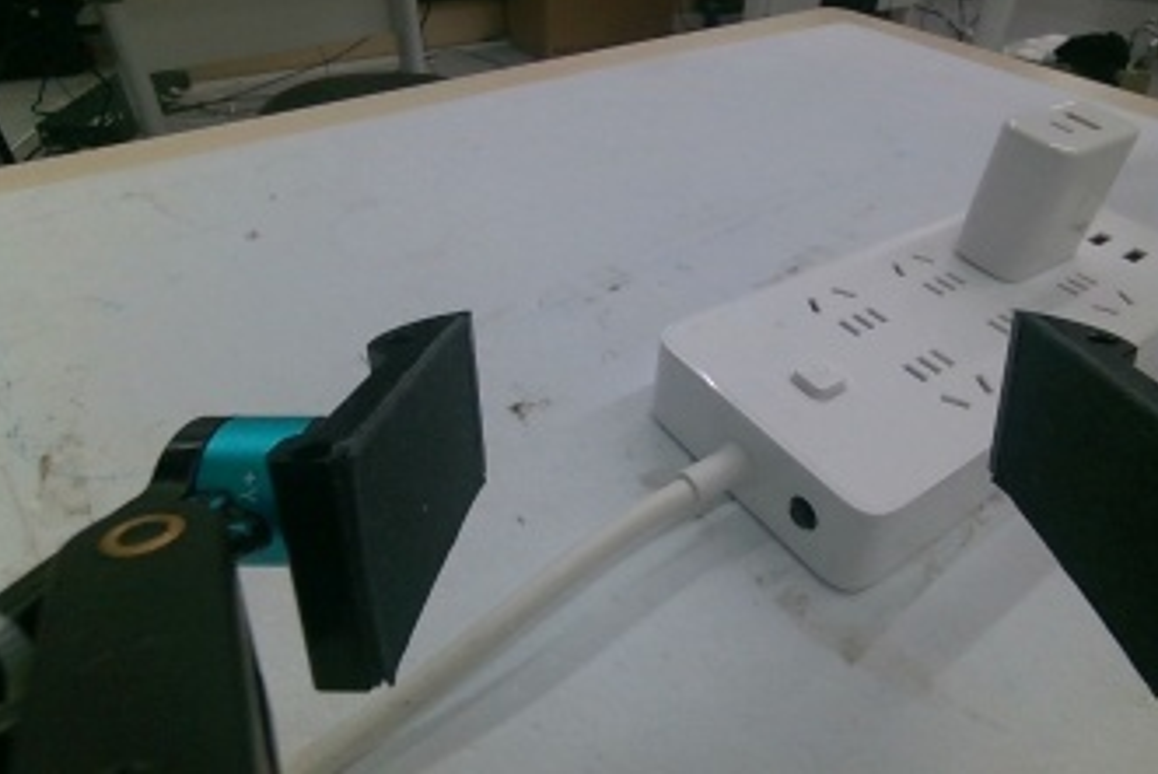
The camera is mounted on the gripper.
1. Tell me how far into the scene the white power strip sits, measured from the camera. Reply in plain English.
208 mm, roughly.
2. Give me a length estimate for the plug at column 1065, row 145. Reply in plain English.
It measures roughly 63 mm.
3. Based on this photo, what's the distance between the plug at column 1065, row 145 and the white power strip at column 834, row 372? Reply in plain English.
That's roughly 109 mm.
